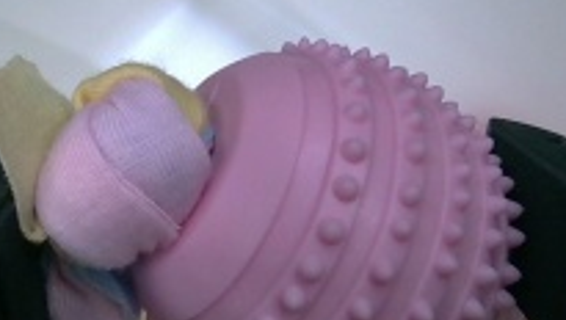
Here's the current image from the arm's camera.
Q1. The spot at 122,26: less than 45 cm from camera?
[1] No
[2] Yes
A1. 2

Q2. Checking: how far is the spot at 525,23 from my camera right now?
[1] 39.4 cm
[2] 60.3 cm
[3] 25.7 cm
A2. 3

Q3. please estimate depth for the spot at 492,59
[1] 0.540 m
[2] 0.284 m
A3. 2

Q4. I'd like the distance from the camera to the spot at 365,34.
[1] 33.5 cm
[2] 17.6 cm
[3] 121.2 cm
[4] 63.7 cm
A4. 1

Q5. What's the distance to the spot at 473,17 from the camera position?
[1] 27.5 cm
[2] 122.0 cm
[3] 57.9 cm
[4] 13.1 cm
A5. 1

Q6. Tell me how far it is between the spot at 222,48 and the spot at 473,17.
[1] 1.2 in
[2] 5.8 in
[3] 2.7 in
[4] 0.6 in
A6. 2

